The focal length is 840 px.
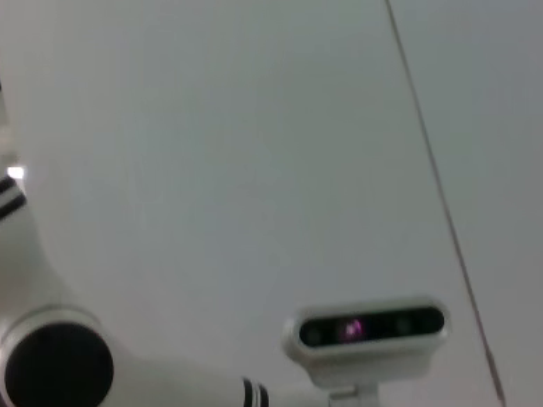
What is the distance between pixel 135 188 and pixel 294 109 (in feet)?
0.553

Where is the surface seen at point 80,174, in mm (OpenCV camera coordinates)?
(-181, -27, 809)

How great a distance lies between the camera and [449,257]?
2.578ft

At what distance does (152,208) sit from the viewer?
80.5 centimetres

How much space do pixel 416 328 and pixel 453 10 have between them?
40.1cm

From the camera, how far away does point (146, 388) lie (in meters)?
0.511

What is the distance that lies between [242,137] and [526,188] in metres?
0.272

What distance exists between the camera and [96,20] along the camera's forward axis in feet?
2.671

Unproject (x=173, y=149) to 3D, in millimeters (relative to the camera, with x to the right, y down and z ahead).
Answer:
(-94, -51, 805)

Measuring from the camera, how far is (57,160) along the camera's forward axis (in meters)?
0.811

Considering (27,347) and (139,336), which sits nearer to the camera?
(27,347)

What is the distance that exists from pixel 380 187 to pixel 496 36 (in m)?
0.181

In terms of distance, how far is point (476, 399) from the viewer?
2.566 ft

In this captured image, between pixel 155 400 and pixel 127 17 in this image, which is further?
pixel 127 17

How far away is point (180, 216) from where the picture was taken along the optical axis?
80.3 cm

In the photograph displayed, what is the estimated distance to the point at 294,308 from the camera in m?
0.794

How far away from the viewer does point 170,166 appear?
80.5cm

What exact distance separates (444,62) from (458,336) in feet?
0.845

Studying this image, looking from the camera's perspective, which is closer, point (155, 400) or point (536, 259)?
point (155, 400)

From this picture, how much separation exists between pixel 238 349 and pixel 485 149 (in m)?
0.297

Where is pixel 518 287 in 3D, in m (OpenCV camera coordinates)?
(0.229, 0.078, 0.782)
